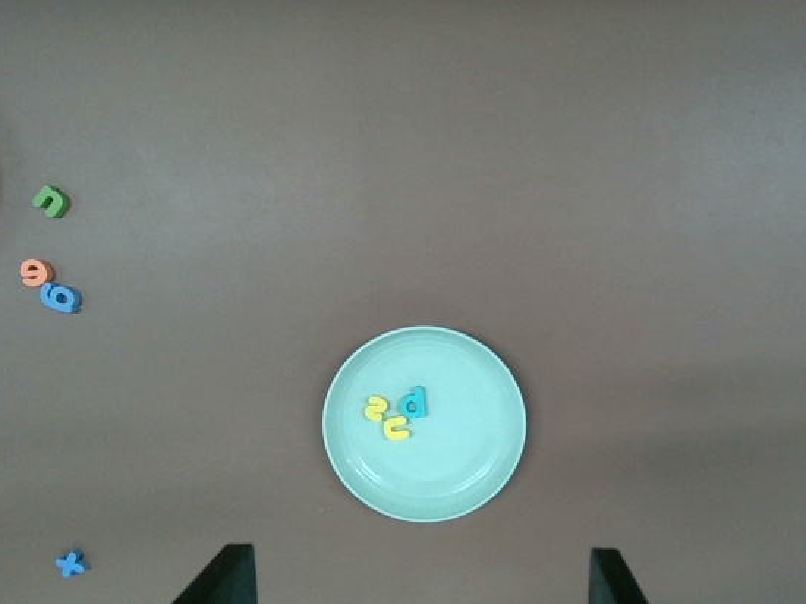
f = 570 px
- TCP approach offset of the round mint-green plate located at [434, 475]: 41.1 cm
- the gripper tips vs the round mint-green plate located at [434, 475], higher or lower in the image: lower
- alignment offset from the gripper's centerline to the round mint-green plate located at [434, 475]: left 1.7 cm / down 11.4 cm
